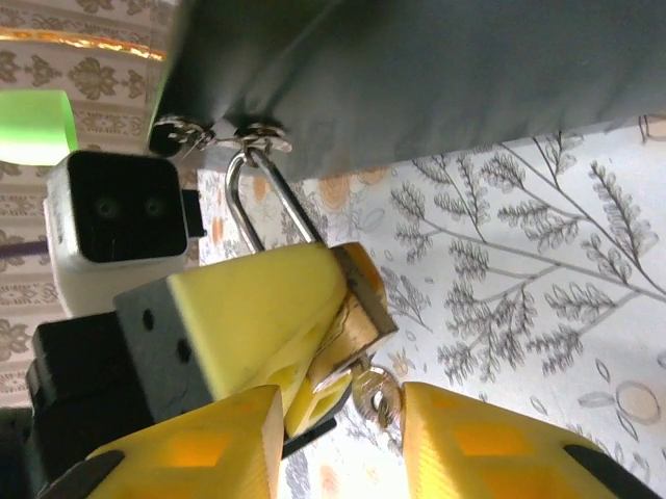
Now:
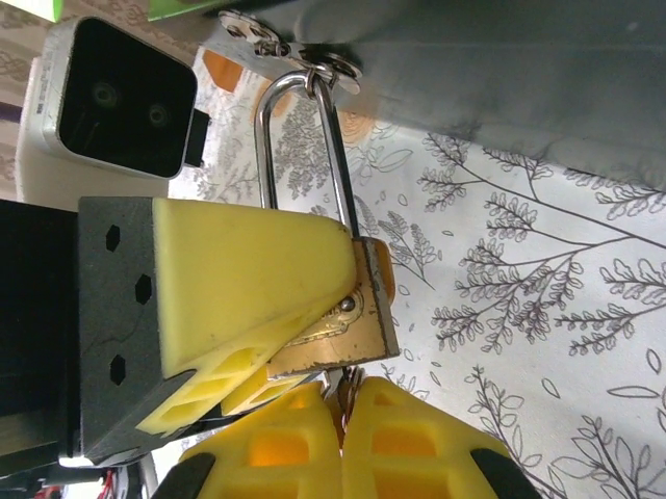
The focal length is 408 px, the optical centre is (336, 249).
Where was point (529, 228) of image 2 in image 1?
[485, 268]
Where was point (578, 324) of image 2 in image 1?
[542, 347]
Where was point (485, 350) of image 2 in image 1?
[483, 380]
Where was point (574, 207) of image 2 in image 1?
[513, 245]
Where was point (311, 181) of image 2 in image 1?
hidden
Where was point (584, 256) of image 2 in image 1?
[531, 286]
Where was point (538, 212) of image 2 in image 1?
[488, 253]
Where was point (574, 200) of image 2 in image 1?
[511, 238]
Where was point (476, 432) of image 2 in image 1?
on the gripper
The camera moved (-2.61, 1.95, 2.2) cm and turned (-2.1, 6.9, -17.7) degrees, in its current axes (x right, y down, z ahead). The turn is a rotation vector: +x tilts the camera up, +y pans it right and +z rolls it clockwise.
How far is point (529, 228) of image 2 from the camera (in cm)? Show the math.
Same point in image 1: (485, 268)
Lens distortion: small
Without the rotation = (485, 268) rotated by (2.1, -6.9, 17.7) degrees = (422, 288)
Disparity in x = 422 - 529 = -107 px
Pixels from centre = 422 - 336 = 86 px
Depth = (focal length · move right - pixels from centre · move ahead) / disparity = (408 · (-2.61) - 86 · 2.2) / (-107) = (-1064.88 - 189.2) / (-107) = -1254.08 / (-107) = 11.7 cm
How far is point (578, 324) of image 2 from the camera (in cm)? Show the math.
Same point in image 1: (542, 347)
Lens distortion: small
Without the rotation = (542, 347) rotated by (2.1, -6.9, 17.7) degrees = (448, 375)
Disparity in x = 448 - 578 = -130 px
Pixels from centre = 448 - 336 = 112 px
Depth = (focal length · move right - pixels from centre · move ahead) / disparity = (408 · (-2.61) - 112 · 2.2) / (-130) = (-1064.88 - 246.4) / (-130) = -1311.28 / (-130) = 10.1 cm
